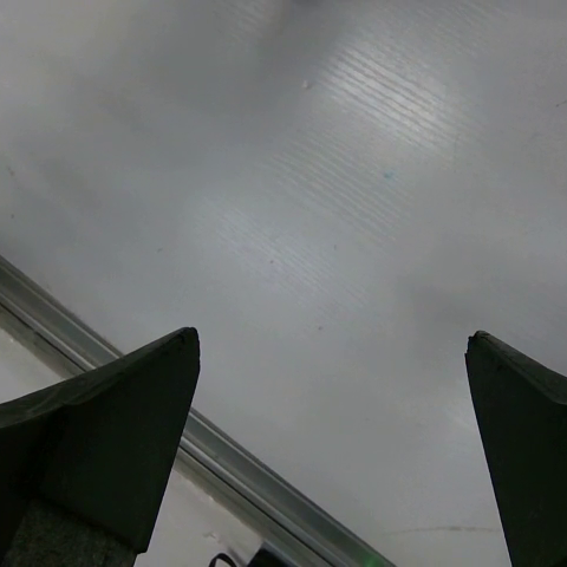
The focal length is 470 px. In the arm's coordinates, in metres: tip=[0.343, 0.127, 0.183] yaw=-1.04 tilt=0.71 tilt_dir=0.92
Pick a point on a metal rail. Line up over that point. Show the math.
Metal rail: pixel (308, 538)
Going straight down, the gripper lands at: (420, 256)
Error right in the picture ≈ -0.088 m
Error up in the picture ≈ -0.252 m
Picture right, in the arm's axes = (cos(yaw), sin(yaw)) = (cos(-1.04), sin(-1.04)) = (0.506, -0.862)
Picture up, in the arm's axes = (-sin(yaw), cos(yaw)) = (0.862, 0.506)
Move = error right * picture right + error up * picture up = -0.088 * (0.506, -0.862) + (-0.252) * (0.862, 0.506) = (-0.262, -0.052) m
Target = tip + move = (0.343, 0.127) + (-0.262, -0.052) = (0.081, 0.075) m
Distance to move = sqrt((-0.262)^2 + (-0.052)^2) = 0.267 m
Lined up to begin with (within 0.02 m)? 0.267 >= 0.02, so no
